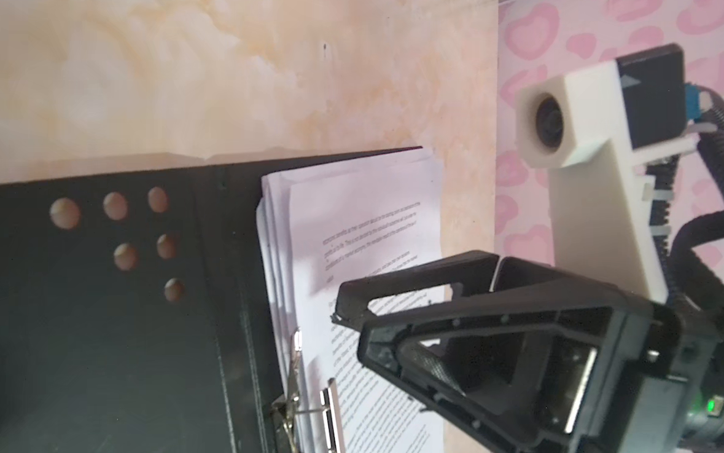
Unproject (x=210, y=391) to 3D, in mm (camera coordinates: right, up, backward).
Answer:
(-60, -60, -150)

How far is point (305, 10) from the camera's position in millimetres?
223

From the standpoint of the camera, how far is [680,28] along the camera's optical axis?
0.606 meters

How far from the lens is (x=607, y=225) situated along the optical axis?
0.565 feet

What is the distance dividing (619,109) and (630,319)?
6.9 cm

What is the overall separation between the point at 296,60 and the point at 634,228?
0.162 meters

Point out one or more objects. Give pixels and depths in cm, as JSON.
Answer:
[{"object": "metal spine clip", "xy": [336, 445], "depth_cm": 20.2}]

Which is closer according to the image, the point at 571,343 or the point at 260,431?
the point at 571,343

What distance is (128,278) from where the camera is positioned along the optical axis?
0.124 metres

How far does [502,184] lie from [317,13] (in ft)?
1.726

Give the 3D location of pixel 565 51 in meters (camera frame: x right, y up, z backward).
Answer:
(0.285, 0.229, -0.663)

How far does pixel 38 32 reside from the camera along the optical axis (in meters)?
0.108

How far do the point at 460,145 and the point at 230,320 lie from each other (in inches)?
14.71

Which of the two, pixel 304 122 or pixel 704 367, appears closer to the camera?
pixel 704 367

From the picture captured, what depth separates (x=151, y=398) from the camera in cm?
12.7

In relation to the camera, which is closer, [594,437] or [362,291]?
[594,437]

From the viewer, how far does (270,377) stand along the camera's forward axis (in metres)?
0.184

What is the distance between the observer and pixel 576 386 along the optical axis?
142 mm
